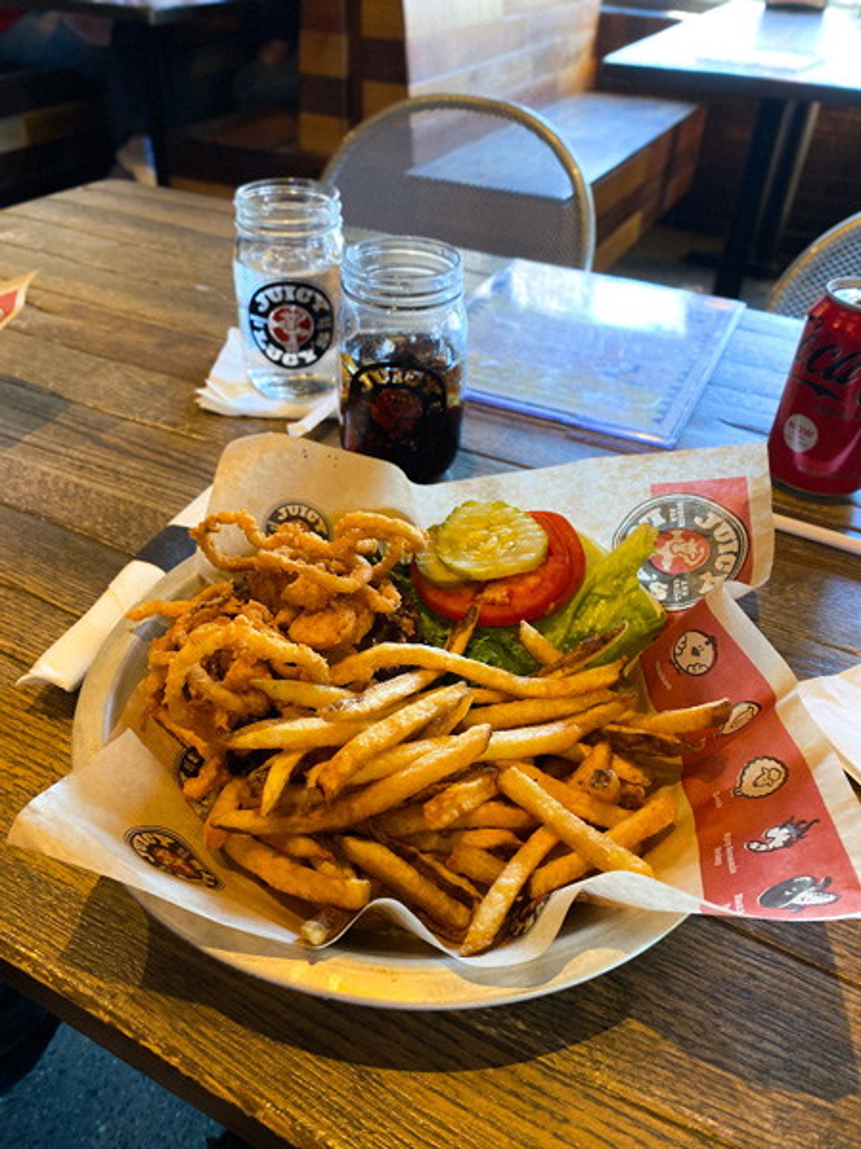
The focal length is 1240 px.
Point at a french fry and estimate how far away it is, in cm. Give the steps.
Position in the image: (469, 673)
Endpoints: (335, 665), (611, 684)
Span in pixels = sqrt((611 - 335)**2 + (684 - 665)**2) = 277 px
Physical span ~ 11.1 cm
Distance from the camera = focal length * physical span / span in pixels = 1240 * 11.1 / 277 = 49.7 cm
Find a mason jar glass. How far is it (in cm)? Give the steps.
Position in the image: (402, 353)
Endpoints: (398, 236), (410, 477)
Span in pixels = sqrt((410 - 398)**2 + (477 - 236)**2) = 241 px
Physical span ~ 12.8 cm
Distance from the camera = focal length * physical span / span in pixels = 1240 * 12.8 / 241 = 65.9 cm
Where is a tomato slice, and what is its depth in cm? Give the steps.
Position in the image: (517, 586)
Endpoints: (431, 609), (584, 556)
Span in pixels = sqrt((584 - 431)**2 + (609 - 556)**2) = 162 px
Physical span ~ 7.3 cm
Distance from the camera = focal length * physical span / span in pixels = 1240 * 7.3 / 162 = 55.9 cm
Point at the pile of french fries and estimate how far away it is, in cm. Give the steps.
Position in the image: (450, 784)
Endpoints: (209, 818), (726, 719)
Span in pixels = sqrt((726 - 209)**2 + (818 - 719)**2) = 526 px
Physical span ~ 19.7 cm
Distance from the camera = focal length * physical span / span in pixels = 1240 * 19.7 / 526 = 46.4 cm
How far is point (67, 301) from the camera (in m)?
0.90
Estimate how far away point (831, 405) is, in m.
0.65
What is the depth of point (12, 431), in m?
0.74
